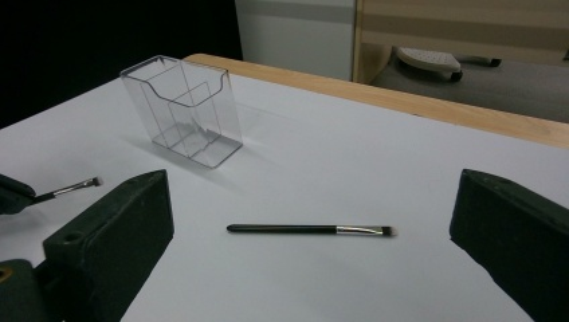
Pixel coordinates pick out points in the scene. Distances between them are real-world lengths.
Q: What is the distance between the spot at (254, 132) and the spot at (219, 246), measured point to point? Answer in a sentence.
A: The direct distance between the spot at (254, 132) and the spot at (219, 246) works out to 17.9 cm.
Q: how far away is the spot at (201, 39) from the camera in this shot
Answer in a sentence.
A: From the lens, the spot at (201, 39) is about 143.8 cm away.
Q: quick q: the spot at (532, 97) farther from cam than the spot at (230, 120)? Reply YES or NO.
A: YES.
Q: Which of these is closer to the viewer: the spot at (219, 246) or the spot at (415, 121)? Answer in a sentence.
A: Looking at the spot at (219, 246) and the spot at (415, 121), the camera sits closer to the spot at (219, 246).
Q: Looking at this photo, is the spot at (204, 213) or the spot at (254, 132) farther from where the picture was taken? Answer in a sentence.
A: Of the spot at (204, 213) and the spot at (254, 132), the one farther from the camera is the spot at (254, 132).
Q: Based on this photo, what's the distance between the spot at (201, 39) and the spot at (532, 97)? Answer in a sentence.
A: The estimated distance from the spot at (532, 97) to the spot at (201, 39) is 171.3 cm.
